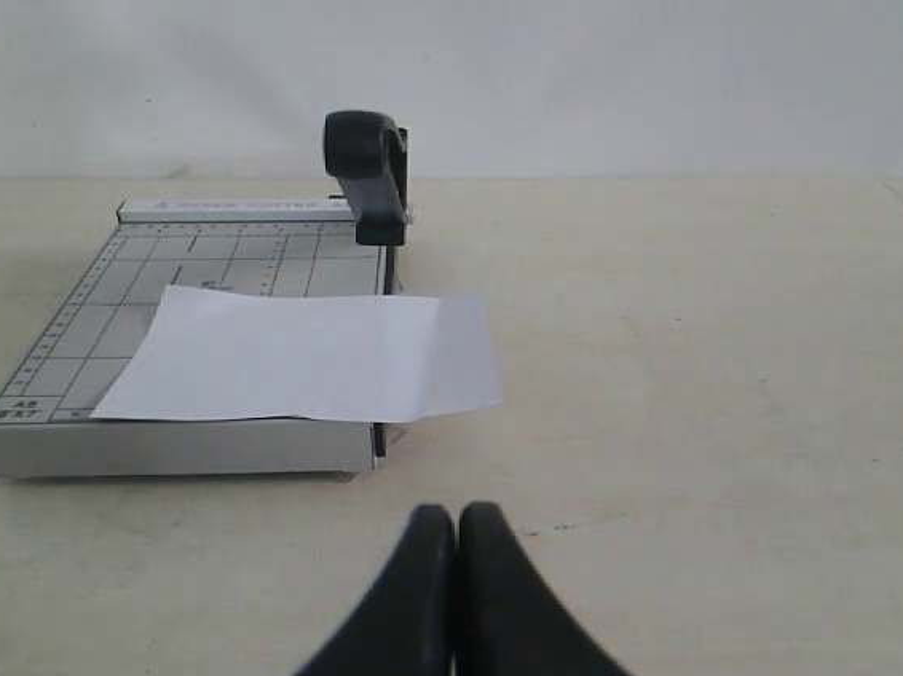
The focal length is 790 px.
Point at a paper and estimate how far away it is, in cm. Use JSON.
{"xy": [220, 354], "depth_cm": 40.0}
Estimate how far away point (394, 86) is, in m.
0.630
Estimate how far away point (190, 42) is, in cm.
61.2
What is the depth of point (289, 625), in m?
0.317
